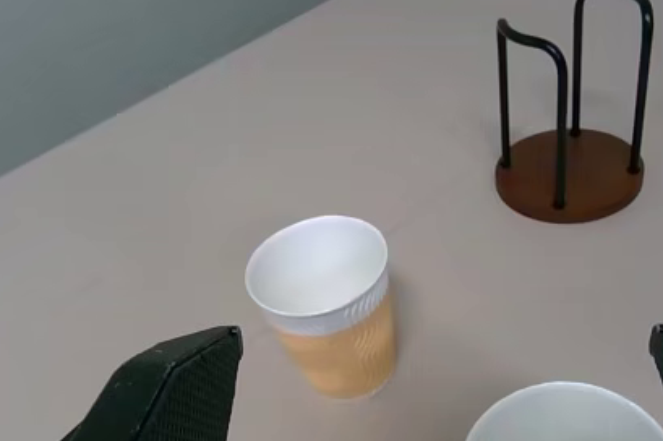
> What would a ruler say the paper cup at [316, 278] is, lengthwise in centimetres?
9.7
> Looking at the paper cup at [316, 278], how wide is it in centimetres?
6.5
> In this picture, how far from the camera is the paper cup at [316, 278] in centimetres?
35.0
